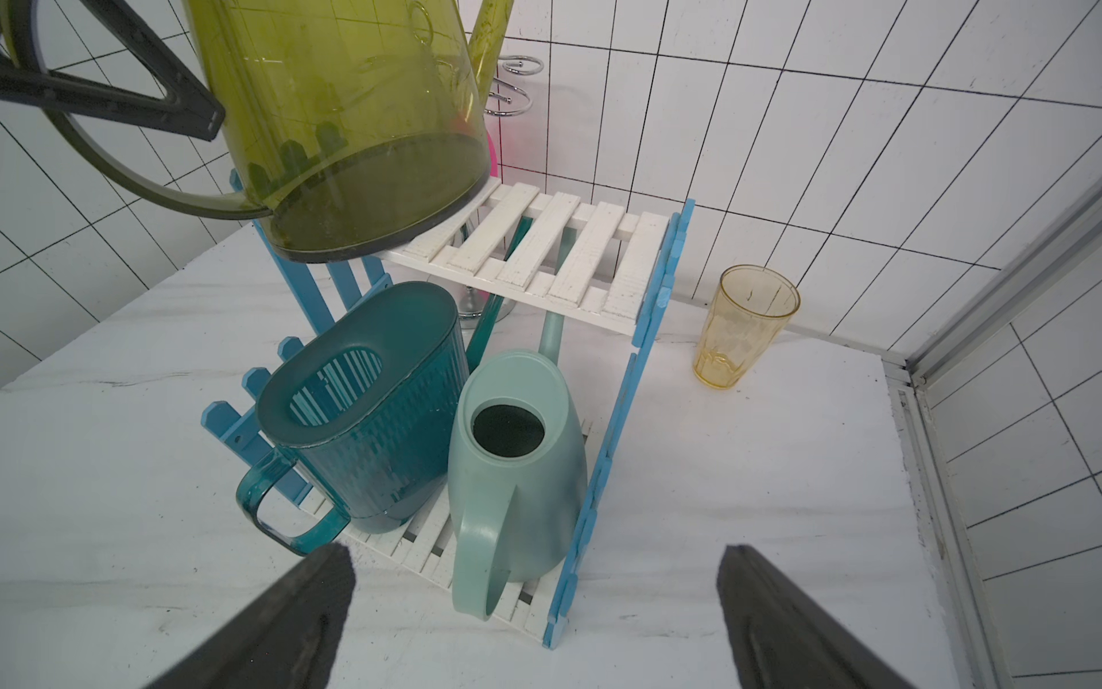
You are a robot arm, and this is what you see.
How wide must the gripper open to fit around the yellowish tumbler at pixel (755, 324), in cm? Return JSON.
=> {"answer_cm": 7.9}
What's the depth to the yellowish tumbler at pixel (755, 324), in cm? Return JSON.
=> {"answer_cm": 42.1}
